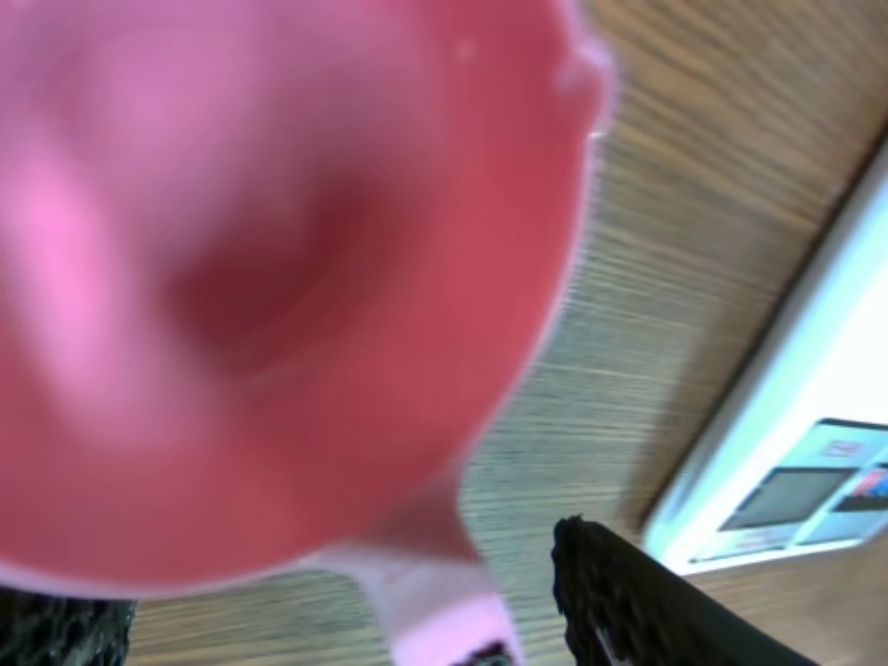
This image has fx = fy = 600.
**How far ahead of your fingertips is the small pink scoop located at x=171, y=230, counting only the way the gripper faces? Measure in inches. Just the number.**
0.4

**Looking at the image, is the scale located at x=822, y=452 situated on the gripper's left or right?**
right

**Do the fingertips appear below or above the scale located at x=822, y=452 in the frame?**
below

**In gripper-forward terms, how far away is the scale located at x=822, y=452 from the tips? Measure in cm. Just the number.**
6.3

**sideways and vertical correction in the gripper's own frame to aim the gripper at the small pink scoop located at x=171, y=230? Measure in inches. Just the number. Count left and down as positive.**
[+1.0, -1.9]

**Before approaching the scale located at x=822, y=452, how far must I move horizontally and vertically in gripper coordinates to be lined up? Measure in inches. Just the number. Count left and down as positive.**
[-5.1, +1.2]

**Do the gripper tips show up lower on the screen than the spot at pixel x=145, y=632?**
no

